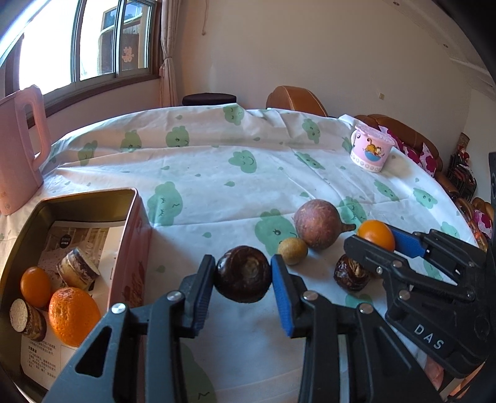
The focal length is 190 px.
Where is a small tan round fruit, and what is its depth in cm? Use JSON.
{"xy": [292, 251], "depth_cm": 15.1}
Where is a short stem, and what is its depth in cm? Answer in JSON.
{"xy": [348, 227], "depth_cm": 15.7}
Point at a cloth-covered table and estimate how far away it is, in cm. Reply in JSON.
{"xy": [217, 174], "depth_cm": 26.0}
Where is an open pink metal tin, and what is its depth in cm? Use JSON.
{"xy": [136, 236], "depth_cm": 13.0}
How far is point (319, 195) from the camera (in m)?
0.244
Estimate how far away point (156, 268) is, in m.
0.143
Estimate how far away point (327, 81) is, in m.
1.802
